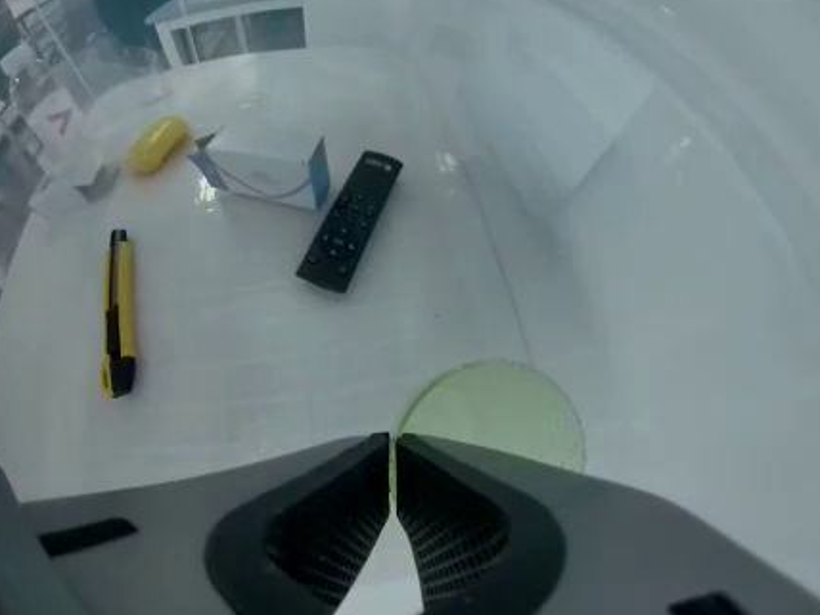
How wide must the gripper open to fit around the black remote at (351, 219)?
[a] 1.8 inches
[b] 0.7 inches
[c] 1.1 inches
a
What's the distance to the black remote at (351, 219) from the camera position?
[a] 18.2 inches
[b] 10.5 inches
b
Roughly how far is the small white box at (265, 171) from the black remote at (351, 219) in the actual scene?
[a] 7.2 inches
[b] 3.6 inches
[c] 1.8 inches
b
